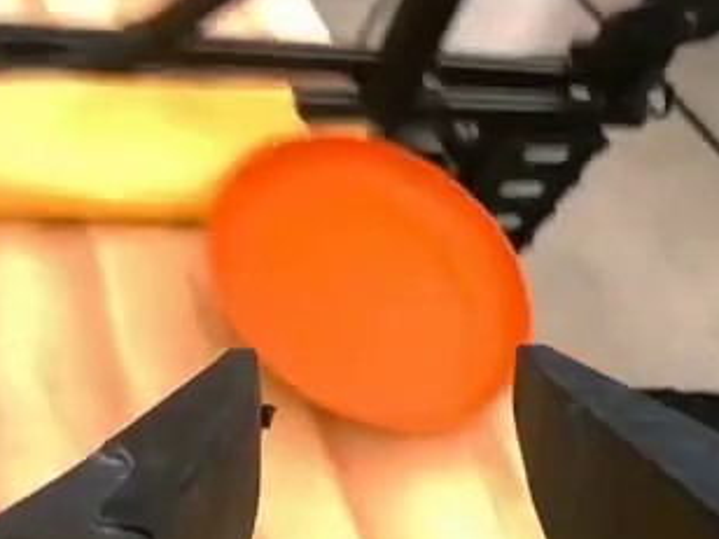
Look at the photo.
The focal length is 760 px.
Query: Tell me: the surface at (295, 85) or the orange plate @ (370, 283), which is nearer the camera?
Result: the orange plate @ (370, 283)
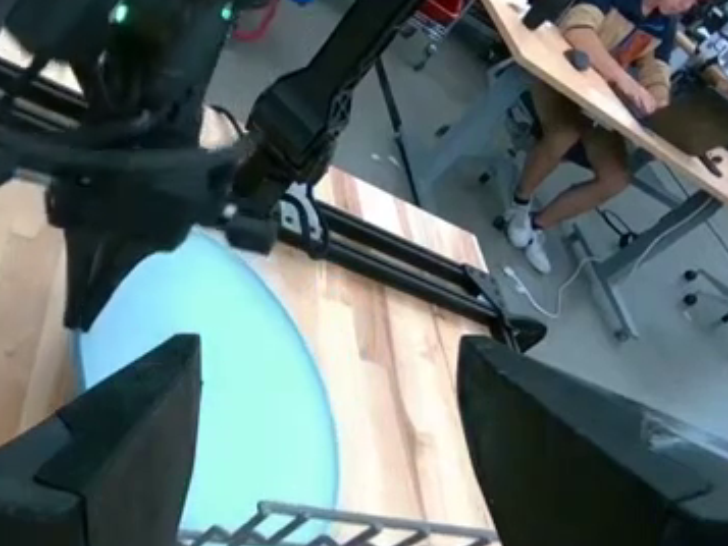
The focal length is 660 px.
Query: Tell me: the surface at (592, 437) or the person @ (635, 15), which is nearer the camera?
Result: the surface at (592, 437)
